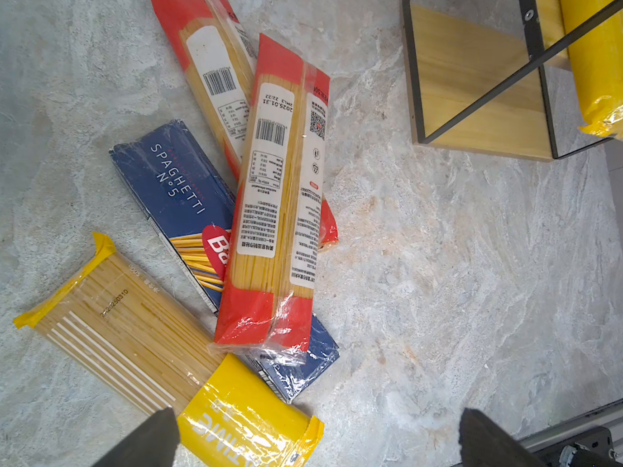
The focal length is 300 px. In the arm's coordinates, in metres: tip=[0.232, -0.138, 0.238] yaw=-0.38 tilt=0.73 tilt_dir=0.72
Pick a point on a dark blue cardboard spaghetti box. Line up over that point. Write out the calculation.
Dark blue cardboard spaghetti box: at (175, 197)
Spot straight below the gripper: (242, 344)
Gap right in the picture: about -0.061 m
Gap up in the picture: about 0.120 m
Picture right, in the arm's axes = (cos(yaw), sin(yaw)) = (cos(-0.38), sin(-0.38)) = (0.929, -0.371)
Picture up, in the arm's axes = (-sin(yaw), cos(yaw)) = (0.371, 0.929)
Move = gap right * picture right + gap up * picture up = -0.061 * (0.929, -0.371) + 0.120 * (0.371, 0.929) = (-0.012, 0.134) m
New position = tip + move = (0.232, -0.138) + (-0.012, 0.134) = (0.220, -0.004) m
Length of the move = sqrt((-0.012)^2 + 0.134^2) = 0.135 m
Lined up before the move (within 0.02 m)? 0.135 >= 0.02, so no
